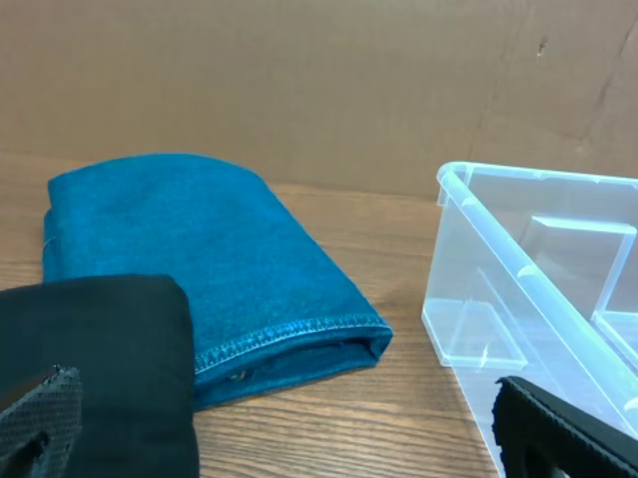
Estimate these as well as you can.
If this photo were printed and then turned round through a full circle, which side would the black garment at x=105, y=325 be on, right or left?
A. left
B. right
A. left
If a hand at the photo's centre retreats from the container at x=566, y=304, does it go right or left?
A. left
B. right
A. left
